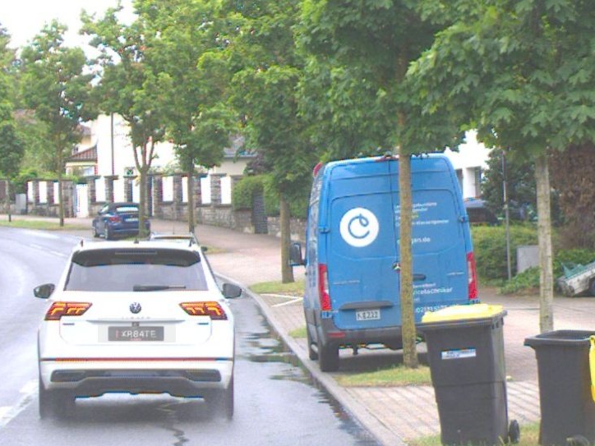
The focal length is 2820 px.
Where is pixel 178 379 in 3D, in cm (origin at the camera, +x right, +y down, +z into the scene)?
(-105, 138, 2480)

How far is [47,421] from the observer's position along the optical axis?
25.5 metres

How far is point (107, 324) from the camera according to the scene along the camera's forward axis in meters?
24.9

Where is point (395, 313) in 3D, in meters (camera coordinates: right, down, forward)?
(1.18, 1.08, 33.99)

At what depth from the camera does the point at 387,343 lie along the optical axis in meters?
34.3

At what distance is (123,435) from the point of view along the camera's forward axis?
974 inches

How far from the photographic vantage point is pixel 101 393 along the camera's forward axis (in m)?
24.9

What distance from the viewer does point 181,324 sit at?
24.9 m

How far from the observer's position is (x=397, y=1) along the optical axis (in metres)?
31.0

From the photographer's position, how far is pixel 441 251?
1343 inches

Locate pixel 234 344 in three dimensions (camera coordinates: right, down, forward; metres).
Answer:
(-0.56, 1.07, 24.97)

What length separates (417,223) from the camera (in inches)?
1343
